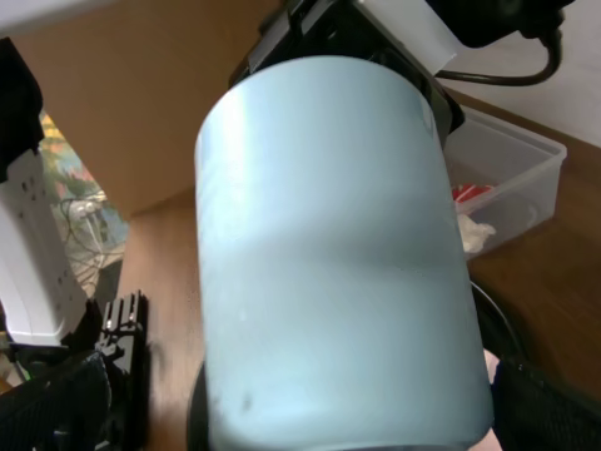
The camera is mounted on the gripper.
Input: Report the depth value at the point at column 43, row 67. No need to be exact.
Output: 0.69 meters
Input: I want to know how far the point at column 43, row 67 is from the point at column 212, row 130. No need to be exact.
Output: 0.76 meters
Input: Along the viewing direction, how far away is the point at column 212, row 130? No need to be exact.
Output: 0.11 meters
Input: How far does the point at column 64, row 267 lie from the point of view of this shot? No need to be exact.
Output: 0.42 meters
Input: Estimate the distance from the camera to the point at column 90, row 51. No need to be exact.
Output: 0.70 meters
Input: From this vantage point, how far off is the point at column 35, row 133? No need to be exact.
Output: 0.33 meters
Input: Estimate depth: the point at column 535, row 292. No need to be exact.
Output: 0.44 meters
